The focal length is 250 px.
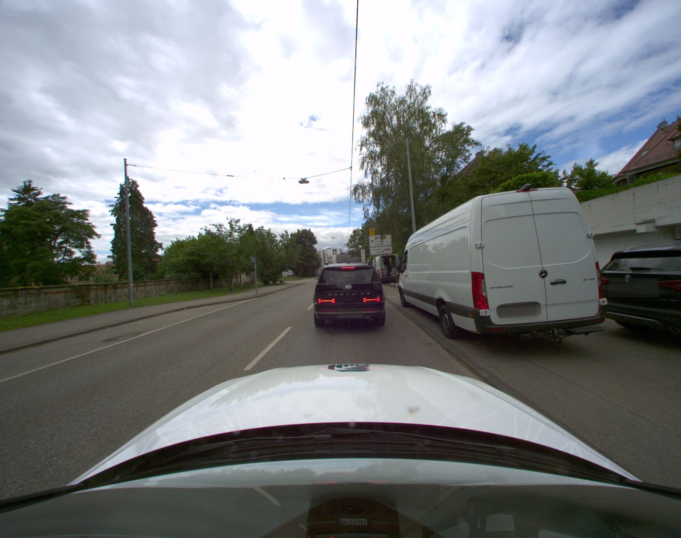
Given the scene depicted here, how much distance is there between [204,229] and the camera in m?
21.6

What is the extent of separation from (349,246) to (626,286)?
59415 mm

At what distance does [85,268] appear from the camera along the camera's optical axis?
44.1 meters

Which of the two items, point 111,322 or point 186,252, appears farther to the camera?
point 186,252

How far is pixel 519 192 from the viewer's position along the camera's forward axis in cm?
403

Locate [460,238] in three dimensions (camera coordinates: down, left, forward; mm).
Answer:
(-499, -2025, 4479)

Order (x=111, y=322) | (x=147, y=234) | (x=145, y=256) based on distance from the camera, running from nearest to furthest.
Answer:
1. (x=111, y=322)
2. (x=147, y=234)
3. (x=145, y=256)

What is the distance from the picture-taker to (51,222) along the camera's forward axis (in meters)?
37.2

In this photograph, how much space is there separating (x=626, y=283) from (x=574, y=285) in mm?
1349

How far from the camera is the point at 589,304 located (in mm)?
3887

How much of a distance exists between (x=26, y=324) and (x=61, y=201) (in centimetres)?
4226

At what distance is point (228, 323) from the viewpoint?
26.4 feet

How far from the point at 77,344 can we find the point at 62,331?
8.56 ft

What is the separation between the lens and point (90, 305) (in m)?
15.1

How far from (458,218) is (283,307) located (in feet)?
27.4

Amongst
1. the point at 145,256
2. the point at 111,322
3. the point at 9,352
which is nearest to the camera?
the point at 9,352

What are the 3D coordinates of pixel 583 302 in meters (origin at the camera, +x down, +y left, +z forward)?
(0.52, -3.65, 3.90)

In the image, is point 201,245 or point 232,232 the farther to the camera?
point 201,245

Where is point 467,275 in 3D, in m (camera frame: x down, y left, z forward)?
(0.14, -2.02, 4.21)

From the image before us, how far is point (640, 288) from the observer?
13.5 ft

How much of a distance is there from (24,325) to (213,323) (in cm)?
762

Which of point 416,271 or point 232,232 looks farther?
point 232,232

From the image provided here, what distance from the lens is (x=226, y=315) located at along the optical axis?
10.2 metres
